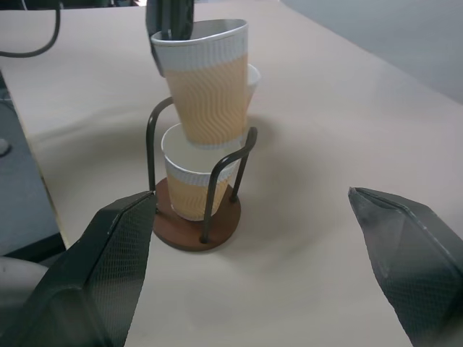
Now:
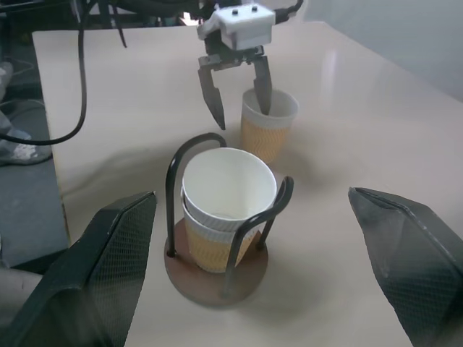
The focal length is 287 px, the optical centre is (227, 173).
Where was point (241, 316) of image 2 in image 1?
[222, 257]
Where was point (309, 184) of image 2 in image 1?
[274, 146]
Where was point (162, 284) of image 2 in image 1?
hidden
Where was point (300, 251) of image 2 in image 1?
[269, 201]
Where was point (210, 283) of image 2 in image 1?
[191, 231]
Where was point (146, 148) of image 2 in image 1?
[119, 121]
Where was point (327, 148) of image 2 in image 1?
[288, 115]
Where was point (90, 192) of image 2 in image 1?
[67, 163]
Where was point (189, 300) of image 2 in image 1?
[173, 247]
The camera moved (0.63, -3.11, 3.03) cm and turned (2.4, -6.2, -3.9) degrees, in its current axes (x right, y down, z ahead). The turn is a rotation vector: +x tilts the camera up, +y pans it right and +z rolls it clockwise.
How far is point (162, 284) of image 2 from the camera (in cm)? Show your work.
In image 1: hidden, so can't triangulate
Depth ~ 26.4 cm
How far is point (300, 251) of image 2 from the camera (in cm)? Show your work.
In image 1: (269, 201)
Lens distortion: small
With the camera's turn undone = (269, 201) rotated by (-2.4, 6.2, 3.9) degrees = (299, 218)
Parallax in y = 218 - 251 = -33 px
Pixels from centre = 218 - 173 = 45 px
Depth = (focal length * move down - pixels from centre * move ahead) / parallax = (287 * (-3.11) - 45 * 3.03) / (-33) = (-892.57 - 136.35) / (-33) = -1028.92 / (-33) = 31.2 cm
